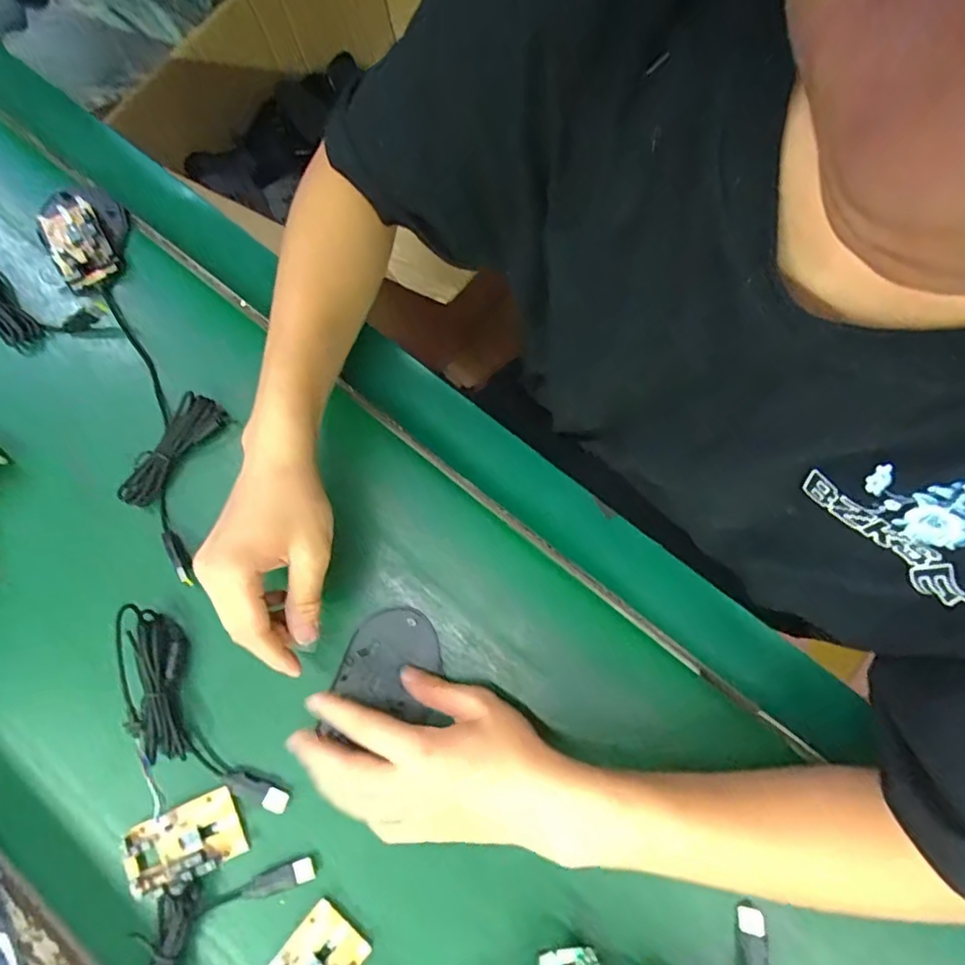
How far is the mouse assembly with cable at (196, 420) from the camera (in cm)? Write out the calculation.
Edges: (73, 190), (194, 583)
True size ≈ 34.5 cm
Size in pixels = sqrt((194 - 73)^2 + (583 - 190)^2) = 411 px
Focal length ≈ 570 px
Depth = focal length * true size / size in pixels = 570 * 34.5 / 411 = 47.8 cm
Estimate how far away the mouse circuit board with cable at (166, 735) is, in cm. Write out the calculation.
Edges: (150, 608), (159, 897)
True size ≈ 20.2 cm
Size in pixels = sqrt((159 - 150)^2 + (897 - 608)^2) = 289 px
Depth = focal length * true size / size in pixels = 570 * 20.2 / 289 = 39.8 cm
